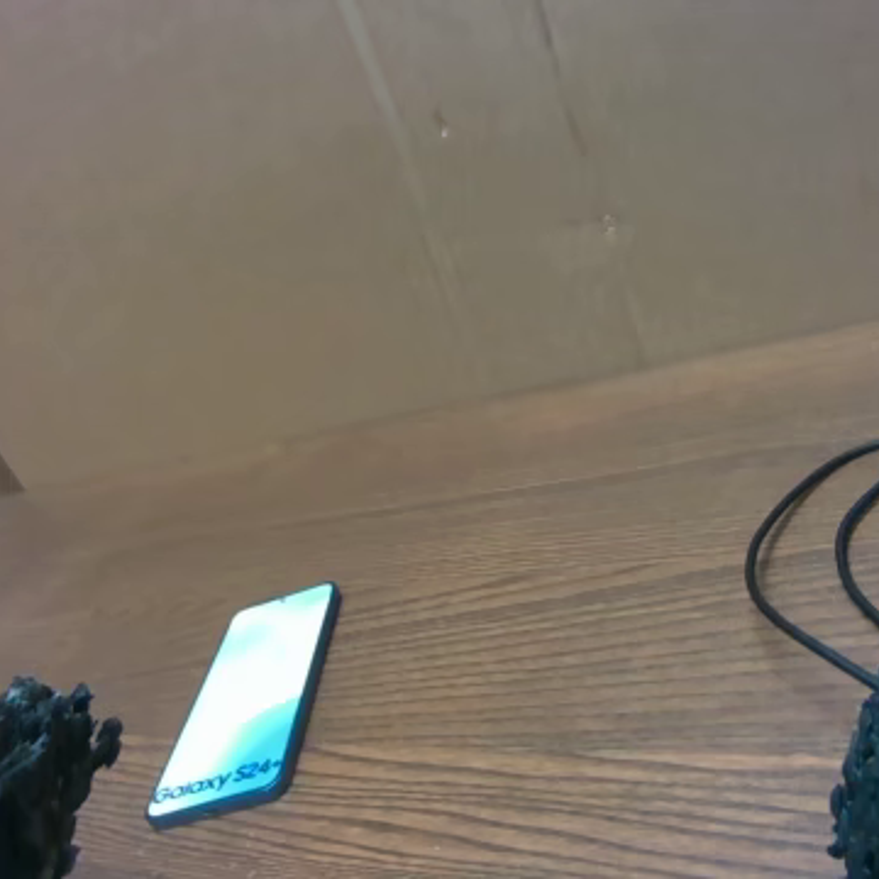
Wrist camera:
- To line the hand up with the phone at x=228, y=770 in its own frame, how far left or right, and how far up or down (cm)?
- 12.1 cm to the left, 23.6 cm down
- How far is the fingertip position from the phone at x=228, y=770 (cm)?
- 33.8 cm
